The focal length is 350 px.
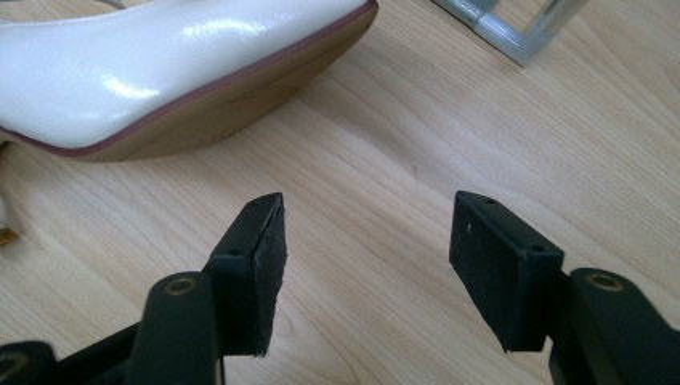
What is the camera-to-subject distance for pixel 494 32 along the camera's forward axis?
0.613ft

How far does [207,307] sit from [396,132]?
0.14m

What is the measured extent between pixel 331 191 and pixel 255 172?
4.0 cm

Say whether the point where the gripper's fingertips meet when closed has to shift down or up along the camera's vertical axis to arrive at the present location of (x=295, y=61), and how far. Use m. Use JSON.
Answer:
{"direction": "up", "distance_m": 0.055}

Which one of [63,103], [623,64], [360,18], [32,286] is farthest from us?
[623,64]

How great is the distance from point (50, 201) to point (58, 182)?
0.01 metres

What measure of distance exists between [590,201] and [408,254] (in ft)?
0.34

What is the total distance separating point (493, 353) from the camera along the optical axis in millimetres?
171

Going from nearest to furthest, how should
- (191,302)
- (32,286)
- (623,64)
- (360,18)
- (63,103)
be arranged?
1. (191,302)
2. (63,103)
3. (360,18)
4. (32,286)
5. (623,64)

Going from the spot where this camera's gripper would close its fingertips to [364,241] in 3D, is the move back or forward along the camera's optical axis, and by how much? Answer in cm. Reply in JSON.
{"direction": "forward", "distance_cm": 6.4}

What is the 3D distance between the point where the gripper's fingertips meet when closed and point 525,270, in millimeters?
52

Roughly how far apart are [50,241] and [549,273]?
213 mm

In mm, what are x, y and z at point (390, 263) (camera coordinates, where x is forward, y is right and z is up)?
(176, 26, -36)

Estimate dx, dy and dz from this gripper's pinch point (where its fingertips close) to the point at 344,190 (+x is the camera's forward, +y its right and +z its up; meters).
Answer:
(0.068, -0.006, 0.008)

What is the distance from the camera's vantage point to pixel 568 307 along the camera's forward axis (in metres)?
0.07

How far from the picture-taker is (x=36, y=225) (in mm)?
174

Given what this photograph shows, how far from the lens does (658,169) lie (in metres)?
0.19

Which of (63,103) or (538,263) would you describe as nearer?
(538,263)

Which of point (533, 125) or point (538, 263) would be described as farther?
point (533, 125)

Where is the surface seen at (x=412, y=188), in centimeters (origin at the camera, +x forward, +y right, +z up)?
(18.1, 3.8, 0.2)

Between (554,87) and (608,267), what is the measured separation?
0.10 metres

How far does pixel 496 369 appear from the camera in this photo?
6.70 inches

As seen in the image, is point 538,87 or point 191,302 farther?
point 538,87

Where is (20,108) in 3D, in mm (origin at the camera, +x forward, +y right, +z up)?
(113, -104, 27)

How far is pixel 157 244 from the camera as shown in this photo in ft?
0.57

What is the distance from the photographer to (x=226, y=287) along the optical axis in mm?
70

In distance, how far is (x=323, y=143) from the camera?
7.21 inches
